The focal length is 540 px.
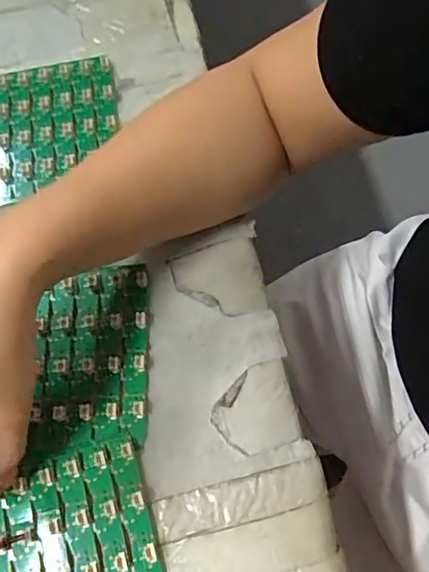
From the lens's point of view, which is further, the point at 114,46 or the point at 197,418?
the point at 114,46

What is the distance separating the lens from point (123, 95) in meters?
0.448

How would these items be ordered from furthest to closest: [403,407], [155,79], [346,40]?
[403,407]
[155,79]
[346,40]

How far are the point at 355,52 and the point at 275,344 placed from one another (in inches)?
7.15

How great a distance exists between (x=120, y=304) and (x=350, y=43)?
0.703ft

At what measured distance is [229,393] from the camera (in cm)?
34.0

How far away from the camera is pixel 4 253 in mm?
278

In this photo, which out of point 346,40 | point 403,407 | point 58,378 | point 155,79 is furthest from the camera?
point 403,407

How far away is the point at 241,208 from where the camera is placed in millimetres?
381

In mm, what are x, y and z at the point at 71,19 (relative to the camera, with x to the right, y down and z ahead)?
(-120, -223, 486)

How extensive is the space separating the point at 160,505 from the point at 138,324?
0.116m

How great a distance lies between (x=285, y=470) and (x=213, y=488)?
45 mm

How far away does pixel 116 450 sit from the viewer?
0.327 metres

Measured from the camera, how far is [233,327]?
361mm

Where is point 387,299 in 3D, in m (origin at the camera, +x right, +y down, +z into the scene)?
(0.182, 0.015, 0.559)

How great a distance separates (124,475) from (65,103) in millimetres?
290

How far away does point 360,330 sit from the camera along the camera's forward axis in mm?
549

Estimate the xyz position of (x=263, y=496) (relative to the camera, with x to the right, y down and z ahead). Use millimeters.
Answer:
(29, 126, 313)

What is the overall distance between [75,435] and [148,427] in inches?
1.77

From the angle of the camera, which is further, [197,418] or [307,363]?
[307,363]

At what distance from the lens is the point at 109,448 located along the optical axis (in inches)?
12.94

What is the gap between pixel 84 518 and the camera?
1.032 feet

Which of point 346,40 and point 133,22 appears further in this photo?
point 133,22
